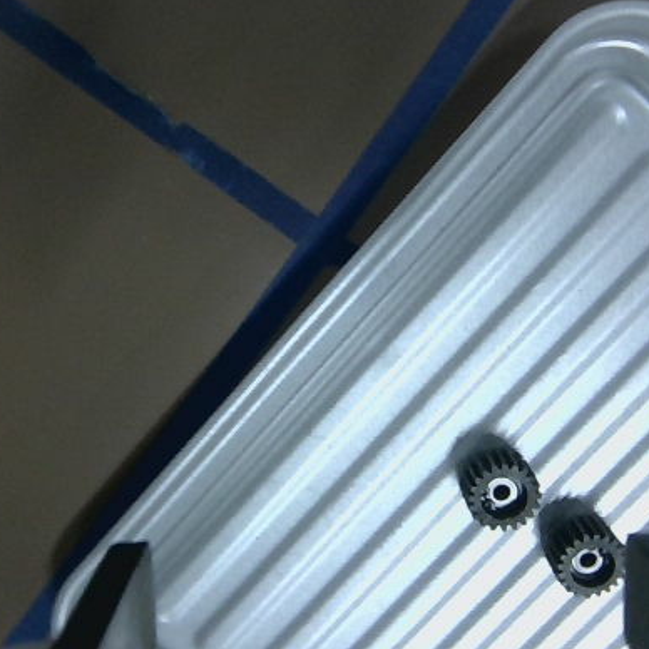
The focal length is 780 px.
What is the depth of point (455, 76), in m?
0.22
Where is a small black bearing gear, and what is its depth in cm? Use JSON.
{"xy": [499, 485], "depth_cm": 23.2}
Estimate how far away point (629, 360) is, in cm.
23.1
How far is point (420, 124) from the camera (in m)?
0.22
